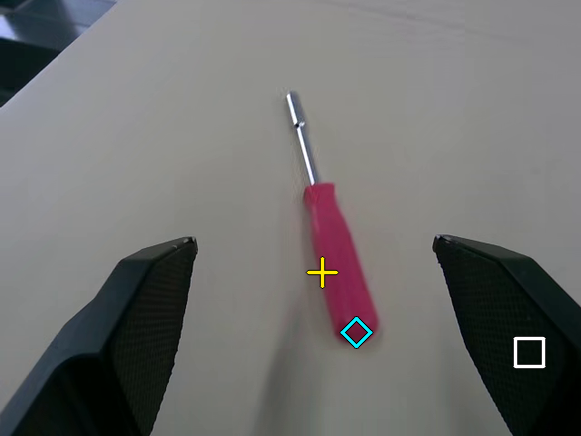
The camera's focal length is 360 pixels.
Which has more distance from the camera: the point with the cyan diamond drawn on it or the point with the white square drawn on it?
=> My answer is the point with the cyan diamond drawn on it.
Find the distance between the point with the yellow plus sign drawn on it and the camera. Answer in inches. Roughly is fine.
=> It's roughly 7 inches from the lens.
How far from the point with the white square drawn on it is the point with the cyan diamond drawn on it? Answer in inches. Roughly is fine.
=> 4 inches
